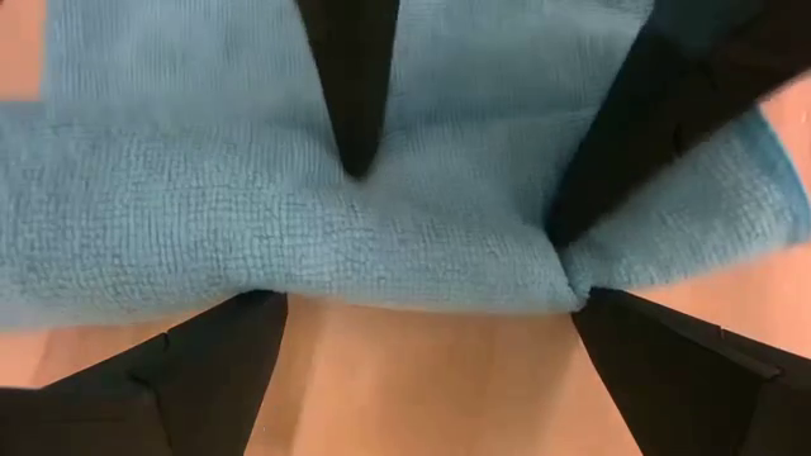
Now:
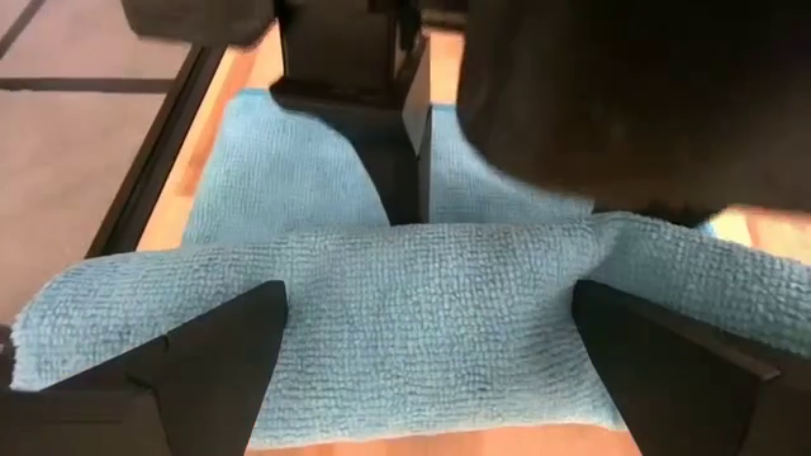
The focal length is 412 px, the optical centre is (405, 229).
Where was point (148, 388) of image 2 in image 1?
on the gripper
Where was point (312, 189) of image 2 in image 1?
out of view
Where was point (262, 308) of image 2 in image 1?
on the gripper
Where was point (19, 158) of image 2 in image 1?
out of view
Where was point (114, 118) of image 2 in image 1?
out of view
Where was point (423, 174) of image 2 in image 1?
moved
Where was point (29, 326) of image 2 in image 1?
out of view
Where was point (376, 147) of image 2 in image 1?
moved
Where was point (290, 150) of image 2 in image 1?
out of view
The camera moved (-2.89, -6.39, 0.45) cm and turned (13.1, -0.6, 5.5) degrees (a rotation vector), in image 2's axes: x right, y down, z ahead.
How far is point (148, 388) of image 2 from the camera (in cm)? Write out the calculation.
Same point in image 1: it moves with the camera, so can't triangulate
Depth ≈ 5.5 cm
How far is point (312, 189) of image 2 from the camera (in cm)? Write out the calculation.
Same point in image 1: out of view, so can't triangulate
Depth ≈ 16.3 cm
